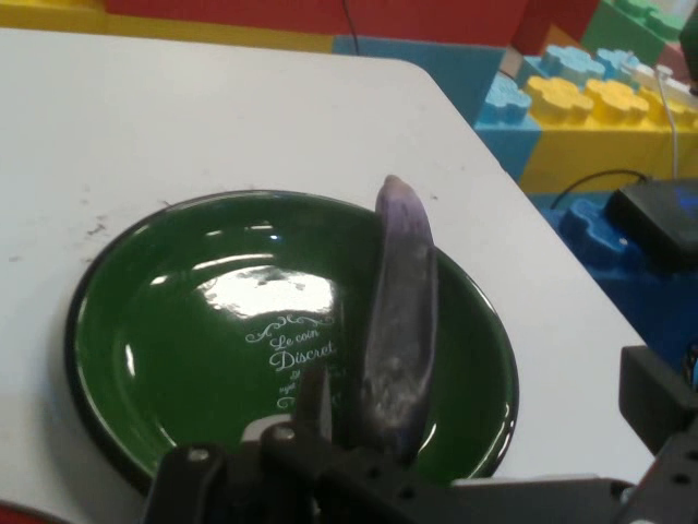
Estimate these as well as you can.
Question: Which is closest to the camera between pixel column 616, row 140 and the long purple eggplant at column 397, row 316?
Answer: The long purple eggplant at column 397, row 316.

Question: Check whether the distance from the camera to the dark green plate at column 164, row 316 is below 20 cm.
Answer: No.

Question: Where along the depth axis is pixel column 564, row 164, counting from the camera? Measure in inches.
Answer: Approx. 51.5 in.

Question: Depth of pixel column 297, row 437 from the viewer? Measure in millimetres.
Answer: Approx. 127 mm.

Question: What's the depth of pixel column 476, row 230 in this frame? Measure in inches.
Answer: Approx. 19.4 in.

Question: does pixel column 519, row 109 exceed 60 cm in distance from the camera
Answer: Yes.

